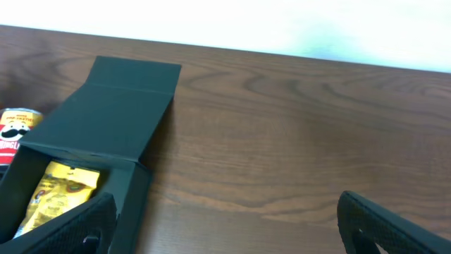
what's the side-to-side gap from the fingers to the box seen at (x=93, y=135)
No need to be exact. Reply in plain English. Answer: The side-to-side move that centers the gripper on the box is 22 cm left.
